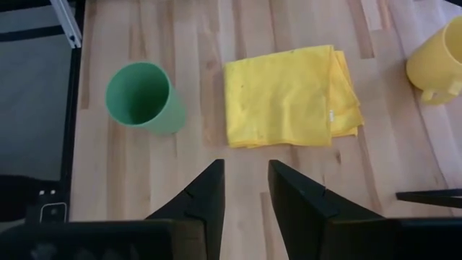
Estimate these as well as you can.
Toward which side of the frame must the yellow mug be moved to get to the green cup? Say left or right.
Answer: Left
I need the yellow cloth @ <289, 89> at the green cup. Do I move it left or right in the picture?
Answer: Left
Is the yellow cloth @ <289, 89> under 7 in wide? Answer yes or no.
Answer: No
